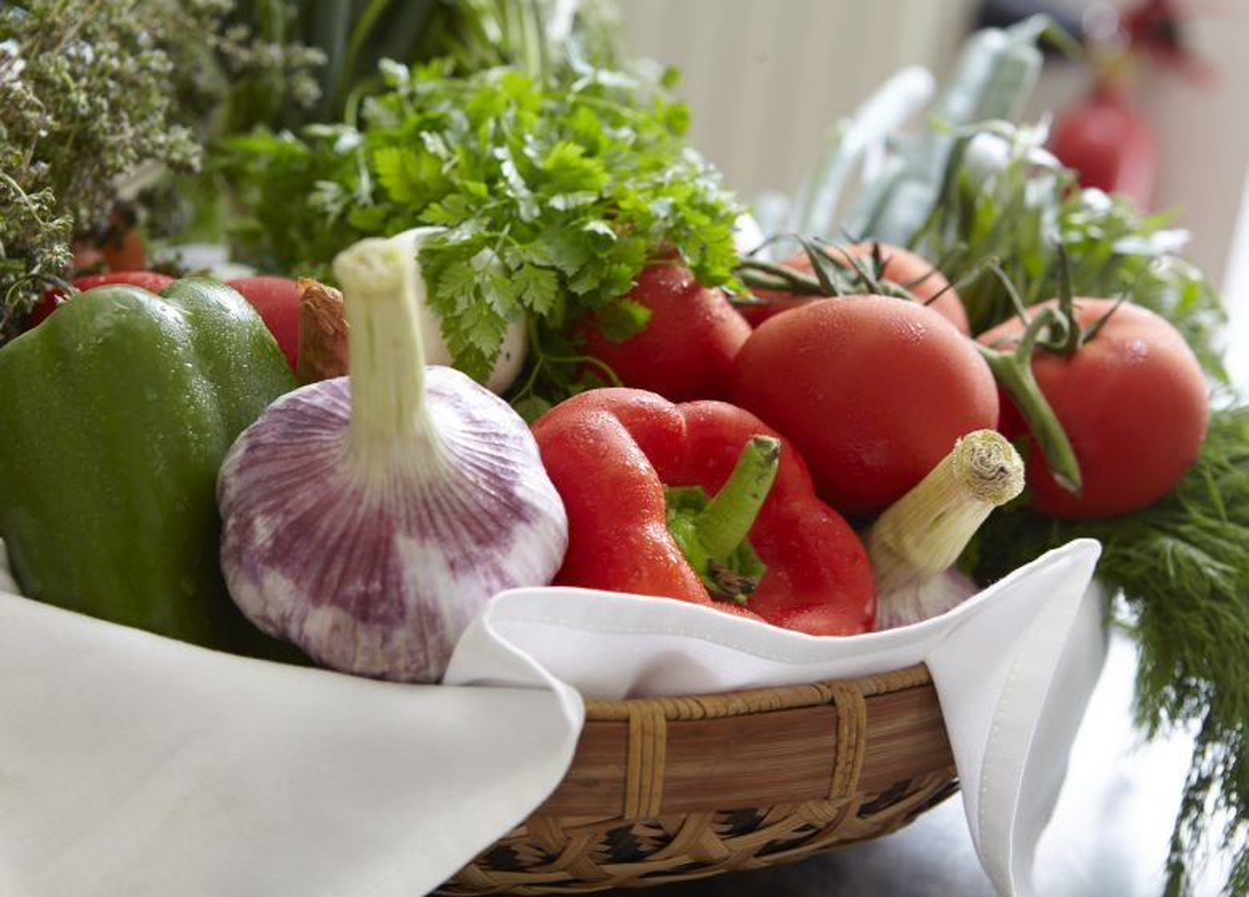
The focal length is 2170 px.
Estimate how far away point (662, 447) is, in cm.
50.9
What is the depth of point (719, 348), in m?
0.568
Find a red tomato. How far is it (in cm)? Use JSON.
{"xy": [867, 393], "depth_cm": 53.4}
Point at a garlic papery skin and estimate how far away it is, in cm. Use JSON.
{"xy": [385, 494], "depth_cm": 44.6}
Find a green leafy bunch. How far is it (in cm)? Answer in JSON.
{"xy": [500, 201], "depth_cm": 55.1}
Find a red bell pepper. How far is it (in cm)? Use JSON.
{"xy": [655, 503], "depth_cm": 48.4}
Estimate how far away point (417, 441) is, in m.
0.445
